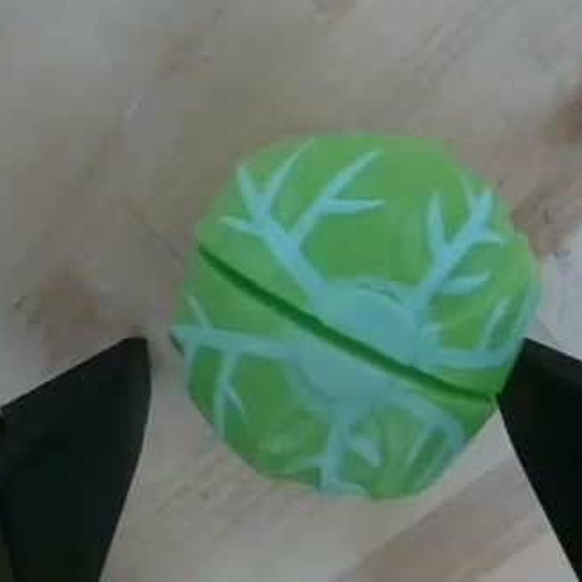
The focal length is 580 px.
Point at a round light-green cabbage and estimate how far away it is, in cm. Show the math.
Position in the image: (351, 312)
Edges: (305, 484), (402, 137)
Size in the image = sqrt((402 - 305)^2 + (484 - 137)^2) = 360 px
True size: about 5.0 cm
Distance from the camera = focal length * true size / size in the image = 580 * 5.0 / 360 = 8.1 cm
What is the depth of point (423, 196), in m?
0.074
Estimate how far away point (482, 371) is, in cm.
7.9
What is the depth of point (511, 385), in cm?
9.9
